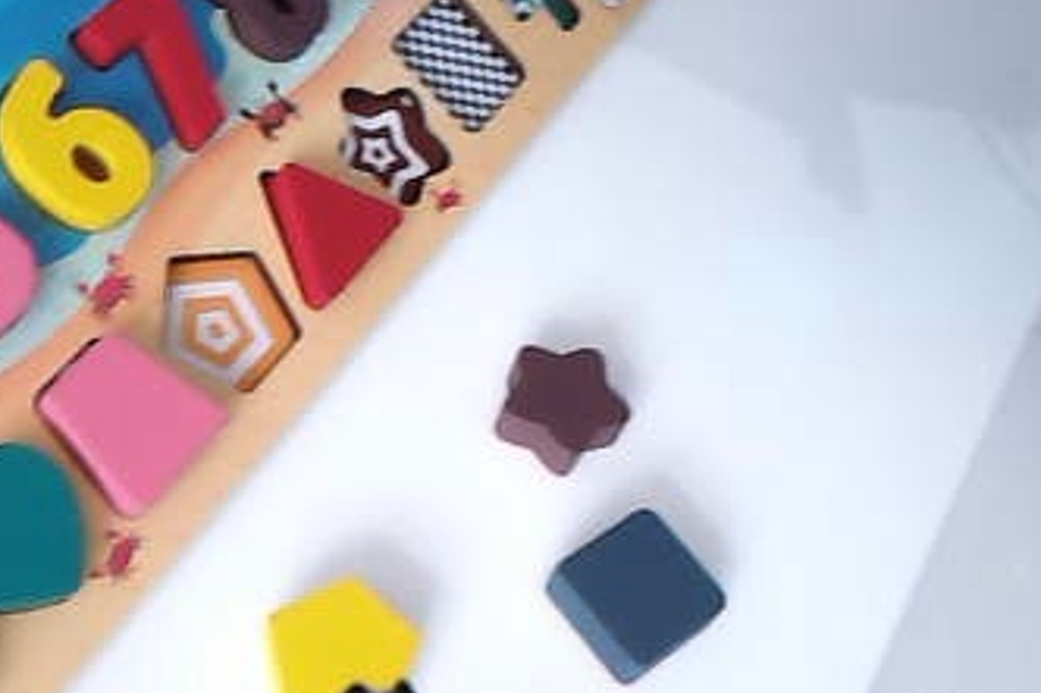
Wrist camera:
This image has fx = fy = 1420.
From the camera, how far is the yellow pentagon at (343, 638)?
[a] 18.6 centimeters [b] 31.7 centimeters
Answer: [b] 31.7 centimeters
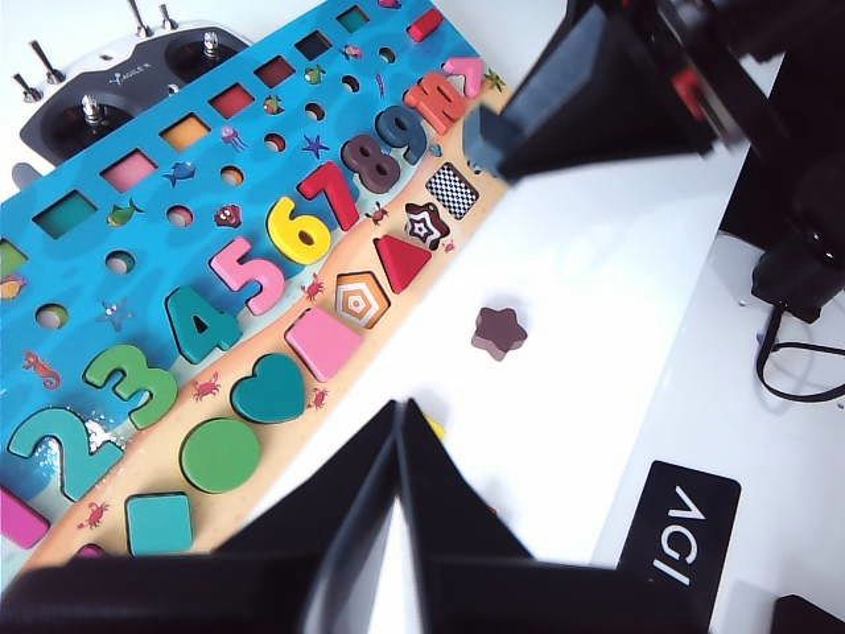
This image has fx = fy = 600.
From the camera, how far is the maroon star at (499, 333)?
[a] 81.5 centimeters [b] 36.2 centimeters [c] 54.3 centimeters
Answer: [b] 36.2 centimeters
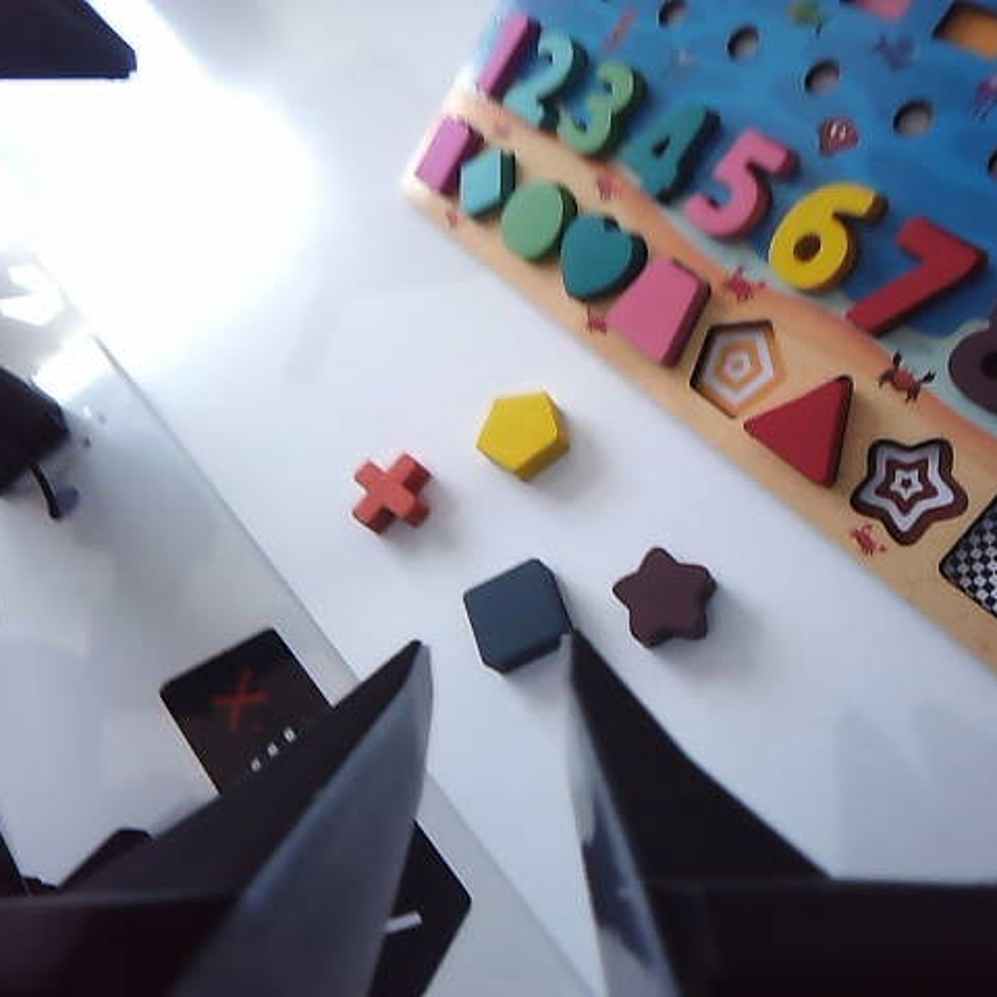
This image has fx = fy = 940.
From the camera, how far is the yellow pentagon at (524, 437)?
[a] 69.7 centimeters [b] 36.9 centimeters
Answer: [b] 36.9 centimeters
